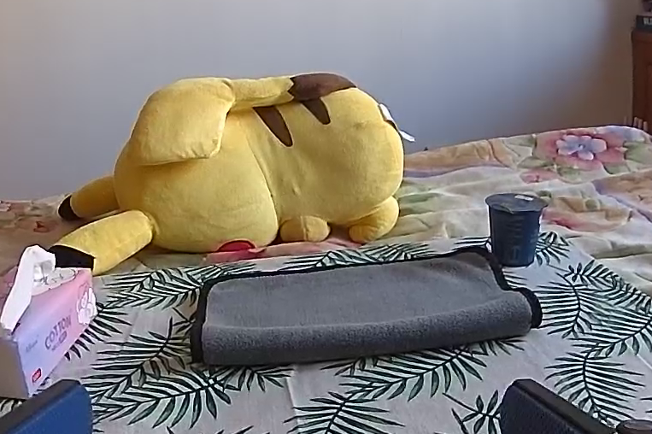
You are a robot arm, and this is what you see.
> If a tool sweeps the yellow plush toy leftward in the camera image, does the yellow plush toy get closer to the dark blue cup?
No.
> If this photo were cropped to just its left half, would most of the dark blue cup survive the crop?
No.
